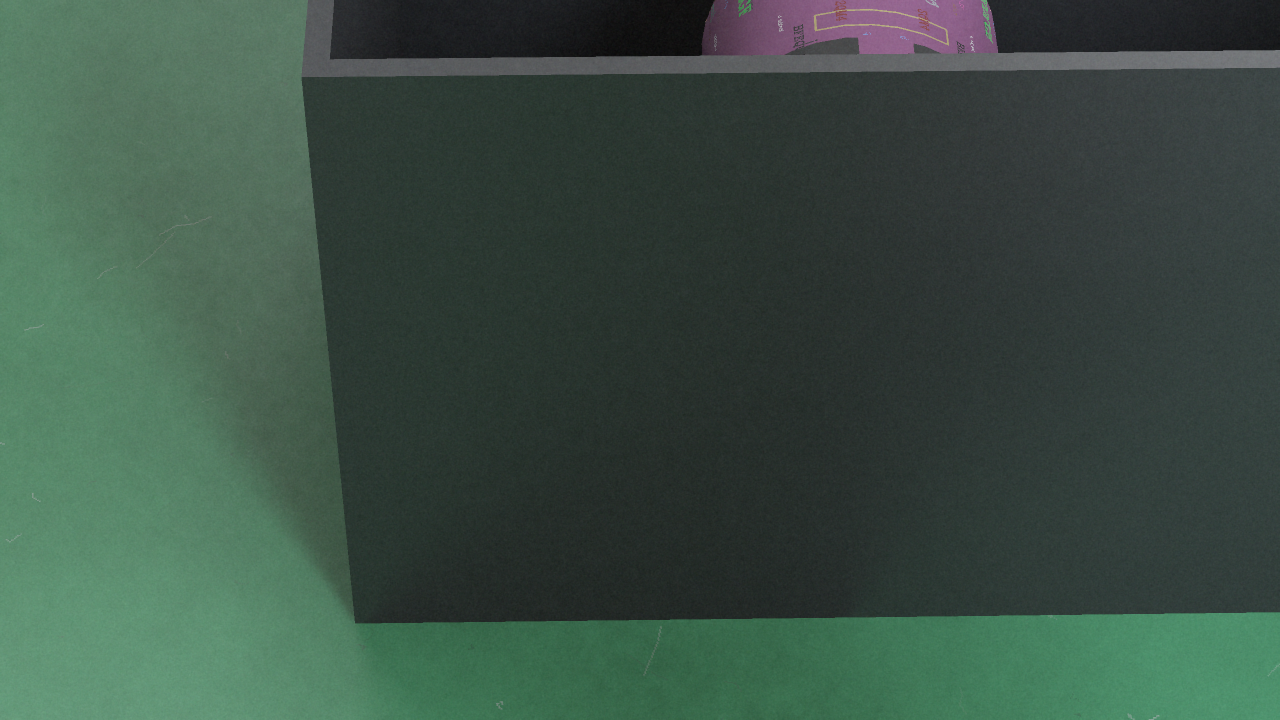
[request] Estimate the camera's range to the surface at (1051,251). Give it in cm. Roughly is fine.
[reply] 66 cm
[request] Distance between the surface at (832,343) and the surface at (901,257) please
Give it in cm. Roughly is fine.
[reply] 3 cm
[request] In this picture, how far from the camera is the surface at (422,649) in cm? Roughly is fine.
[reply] 74 cm
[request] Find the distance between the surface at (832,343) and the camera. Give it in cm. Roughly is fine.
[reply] 68 cm
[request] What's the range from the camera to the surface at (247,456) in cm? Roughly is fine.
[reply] 78 cm
